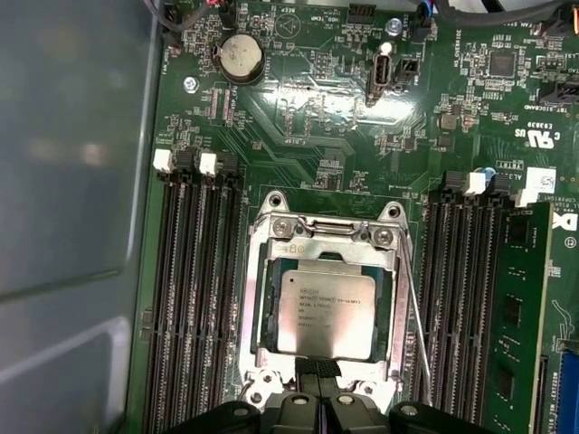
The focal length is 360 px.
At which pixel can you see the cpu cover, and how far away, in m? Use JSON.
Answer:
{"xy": [317, 237], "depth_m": 0.163}

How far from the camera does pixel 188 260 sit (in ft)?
0.556

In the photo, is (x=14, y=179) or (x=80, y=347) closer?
(x=14, y=179)

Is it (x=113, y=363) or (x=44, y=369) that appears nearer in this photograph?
(x=44, y=369)

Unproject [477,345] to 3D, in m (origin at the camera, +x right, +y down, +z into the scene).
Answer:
(0.085, 0.057, 0.161)

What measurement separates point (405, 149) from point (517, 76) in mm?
63

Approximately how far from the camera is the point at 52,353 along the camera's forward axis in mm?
123

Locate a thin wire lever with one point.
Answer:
(421,336)

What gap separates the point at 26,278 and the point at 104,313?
0.049 meters

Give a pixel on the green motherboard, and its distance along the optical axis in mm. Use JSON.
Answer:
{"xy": [298, 118], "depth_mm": 171}

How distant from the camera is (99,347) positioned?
6.11 inches

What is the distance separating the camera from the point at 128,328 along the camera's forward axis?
170mm

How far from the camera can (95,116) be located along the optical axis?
13.2cm

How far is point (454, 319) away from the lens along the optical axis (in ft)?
0.534

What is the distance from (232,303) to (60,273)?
0.074m

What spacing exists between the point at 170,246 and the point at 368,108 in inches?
4.50

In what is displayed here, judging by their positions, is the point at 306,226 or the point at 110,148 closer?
the point at 110,148

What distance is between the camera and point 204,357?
16.9cm

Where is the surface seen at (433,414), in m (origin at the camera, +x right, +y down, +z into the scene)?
(0.038, 0.051, 0.093)

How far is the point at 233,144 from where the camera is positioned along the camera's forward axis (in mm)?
172
